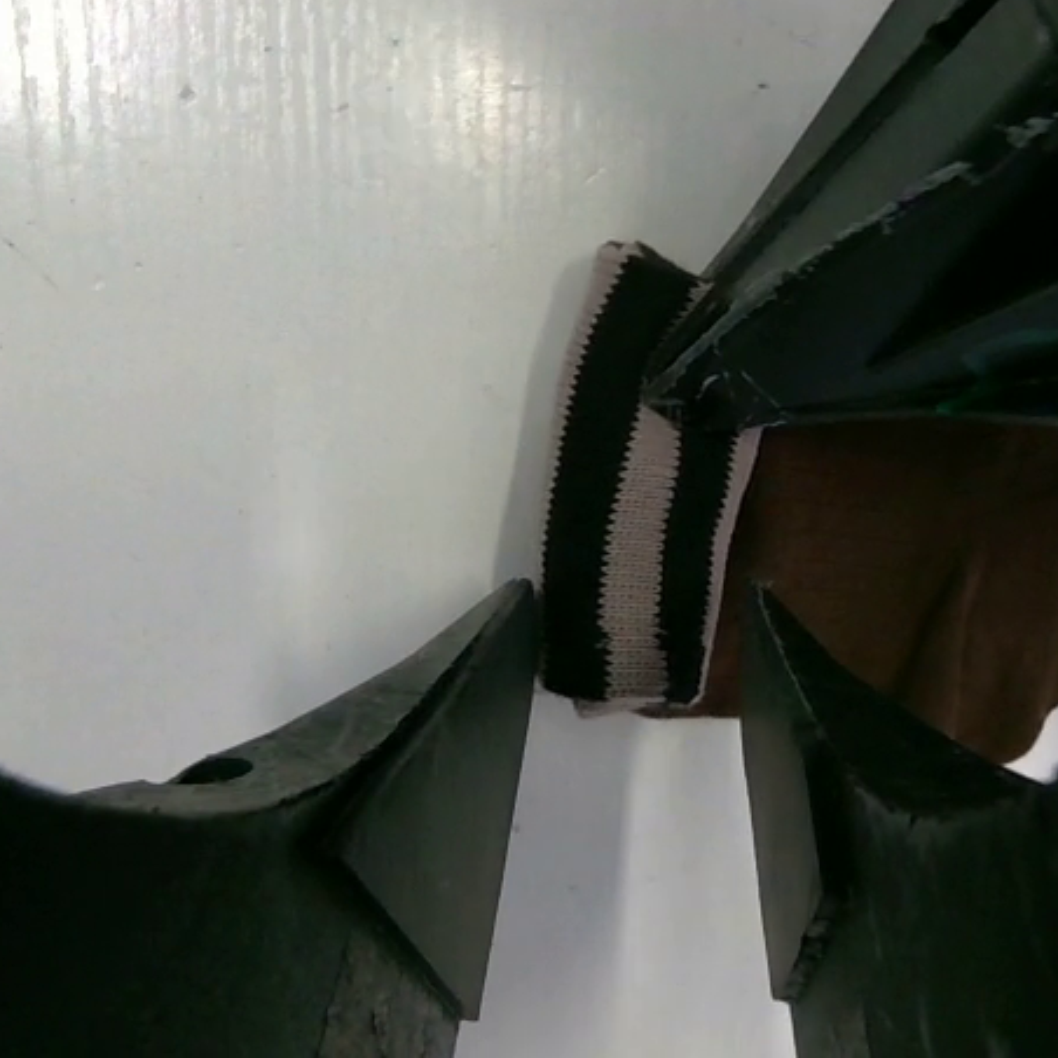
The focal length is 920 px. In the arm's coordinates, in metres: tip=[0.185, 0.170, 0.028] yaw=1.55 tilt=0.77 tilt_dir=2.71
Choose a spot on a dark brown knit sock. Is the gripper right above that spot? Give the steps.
Dark brown knit sock: pixel (979, 565)
Spot straight below the gripper: (625, 597)
Error right in the picture ≈ 0.083 m
Error up in the picture ≈ -0.005 m (measured parallel to the ground, though from here the point appears above the landing spot)
Picture right, in the arm's axes = (cos(yaw), sin(yaw)) = (cos(1.55), sin(1.55)) = (0.021, 1.000)
Picture up, in the arm's axes = (-sin(yaw), cos(yaw)) = (-1.000, 0.021)
Move = error right × picture right + error up × picture up = 0.083 × (0.021, 1.000) + (-0.005) × (-1.000, 0.021) = (0.007, 0.083) m
Target = tip + move = (0.185, 0.170) + (0.007, 0.083) = (0.192, 0.253) m
Distance to move = √(0.007² + 0.083²) = 0.083 m
Lined up (within 0.02 m)? 0.083 ≥ 0.02, so no
